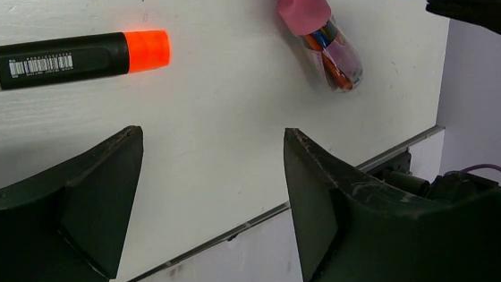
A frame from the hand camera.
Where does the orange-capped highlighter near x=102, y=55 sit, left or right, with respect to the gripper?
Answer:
Left.
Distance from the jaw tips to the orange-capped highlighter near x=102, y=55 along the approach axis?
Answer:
2.9 inches.
